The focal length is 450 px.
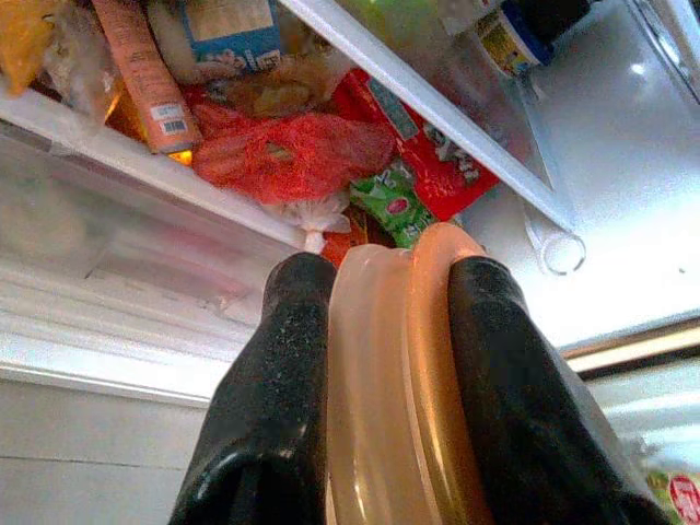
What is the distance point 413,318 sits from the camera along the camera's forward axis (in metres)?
0.077

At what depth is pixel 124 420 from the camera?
0.630 meters

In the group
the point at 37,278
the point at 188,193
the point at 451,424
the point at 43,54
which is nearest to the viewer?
the point at 451,424

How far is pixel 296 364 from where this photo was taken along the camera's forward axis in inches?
2.51

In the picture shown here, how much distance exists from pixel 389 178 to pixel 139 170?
0.771 ft

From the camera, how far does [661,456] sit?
14.28 inches

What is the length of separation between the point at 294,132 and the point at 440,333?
0.367 meters

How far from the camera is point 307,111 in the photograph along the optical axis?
1.411 ft

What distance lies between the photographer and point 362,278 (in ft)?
0.308

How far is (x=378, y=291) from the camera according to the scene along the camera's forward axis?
0.088 meters

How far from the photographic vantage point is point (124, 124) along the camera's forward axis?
0.384 meters

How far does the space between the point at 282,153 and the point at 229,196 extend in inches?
2.95

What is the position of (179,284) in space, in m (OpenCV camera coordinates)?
(-0.240, 0.031, 0.613)

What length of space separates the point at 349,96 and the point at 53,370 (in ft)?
1.535

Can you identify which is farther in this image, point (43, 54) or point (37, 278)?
point (37, 278)

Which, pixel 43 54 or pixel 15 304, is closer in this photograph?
pixel 43 54

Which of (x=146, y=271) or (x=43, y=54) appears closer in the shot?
(x=43, y=54)

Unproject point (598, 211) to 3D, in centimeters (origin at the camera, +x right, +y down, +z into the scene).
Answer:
(25.8, -5.4, 46.7)

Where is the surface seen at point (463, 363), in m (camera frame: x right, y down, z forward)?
(0.017, 0.016, 0.070)

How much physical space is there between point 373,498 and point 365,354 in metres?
0.022

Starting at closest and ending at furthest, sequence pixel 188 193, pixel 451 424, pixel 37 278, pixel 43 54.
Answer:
pixel 451 424 < pixel 43 54 < pixel 188 193 < pixel 37 278

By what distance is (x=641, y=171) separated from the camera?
1.459 ft

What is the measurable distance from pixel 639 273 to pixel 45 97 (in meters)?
0.549
